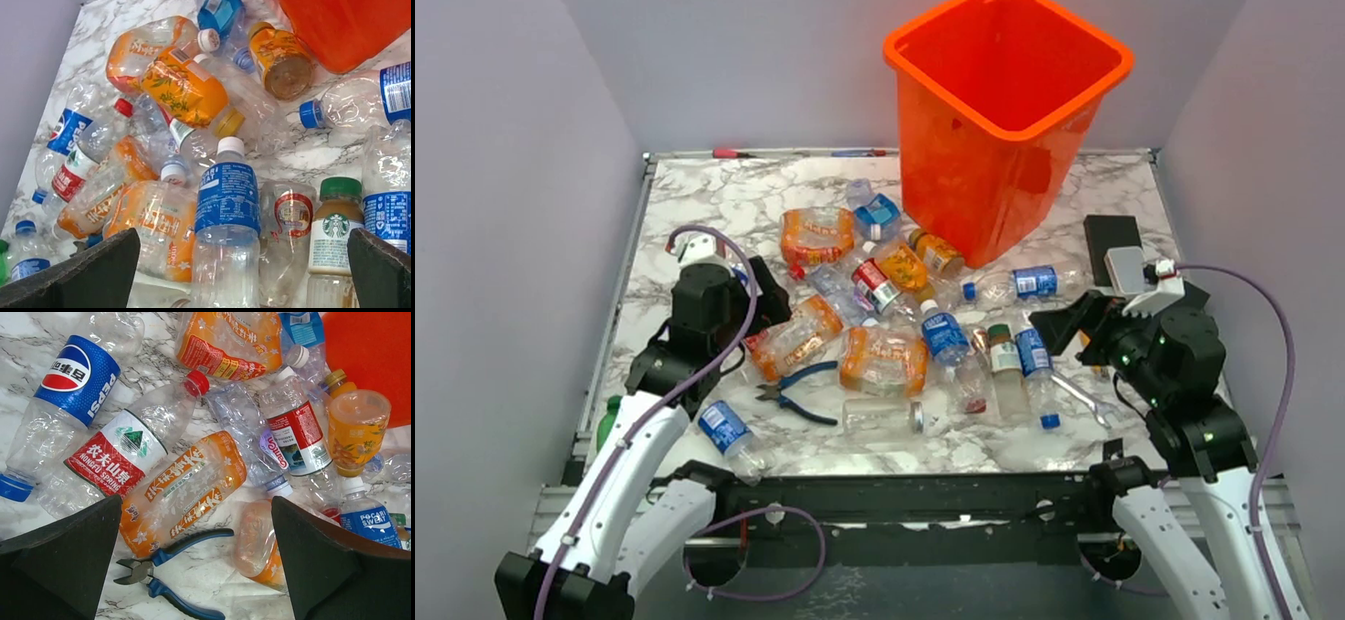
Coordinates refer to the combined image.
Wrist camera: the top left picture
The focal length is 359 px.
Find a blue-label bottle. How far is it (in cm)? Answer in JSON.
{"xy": [225, 241], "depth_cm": 33.9}
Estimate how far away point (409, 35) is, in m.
0.400
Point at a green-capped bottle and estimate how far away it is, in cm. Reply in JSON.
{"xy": [333, 269], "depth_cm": 31.2}
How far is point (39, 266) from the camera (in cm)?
55.8
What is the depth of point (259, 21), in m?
0.480
